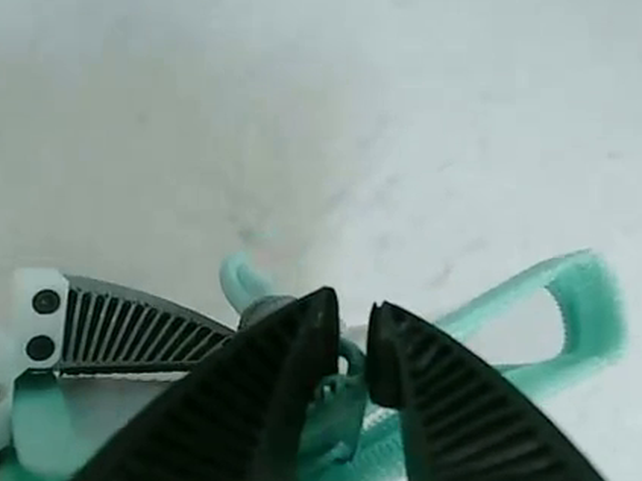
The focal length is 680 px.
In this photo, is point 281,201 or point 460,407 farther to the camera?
point 281,201

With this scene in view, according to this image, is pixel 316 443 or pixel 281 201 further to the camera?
pixel 281 201

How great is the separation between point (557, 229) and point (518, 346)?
2.63 inches

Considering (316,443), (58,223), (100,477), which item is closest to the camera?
(100,477)

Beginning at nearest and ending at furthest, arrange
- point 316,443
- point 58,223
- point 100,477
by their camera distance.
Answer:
point 100,477
point 316,443
point 58,223

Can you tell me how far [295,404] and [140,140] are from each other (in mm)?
245

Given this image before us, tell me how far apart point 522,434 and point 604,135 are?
31.1 cm

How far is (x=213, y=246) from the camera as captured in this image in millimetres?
327

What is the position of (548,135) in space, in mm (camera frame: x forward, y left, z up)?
(360, -123, 57)

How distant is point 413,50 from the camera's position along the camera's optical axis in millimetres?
355

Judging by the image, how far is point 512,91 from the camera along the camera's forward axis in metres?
0.360

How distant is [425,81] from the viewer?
0.354m

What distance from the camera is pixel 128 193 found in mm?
327

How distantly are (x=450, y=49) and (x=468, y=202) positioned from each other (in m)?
0.084

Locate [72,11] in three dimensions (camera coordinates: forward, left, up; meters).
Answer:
(0.336, 0.118, 0.110)

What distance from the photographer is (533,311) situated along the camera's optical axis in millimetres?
340

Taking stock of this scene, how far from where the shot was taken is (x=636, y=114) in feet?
1.206

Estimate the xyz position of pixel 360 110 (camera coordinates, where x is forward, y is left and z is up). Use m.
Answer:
(0.348, -0.020, 0.067)

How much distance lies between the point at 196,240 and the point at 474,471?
0.826 feet

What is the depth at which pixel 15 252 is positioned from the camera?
1.035 feet

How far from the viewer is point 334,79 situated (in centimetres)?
34.8

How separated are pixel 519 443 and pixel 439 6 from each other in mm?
311

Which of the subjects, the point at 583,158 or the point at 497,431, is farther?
the point at 583,158
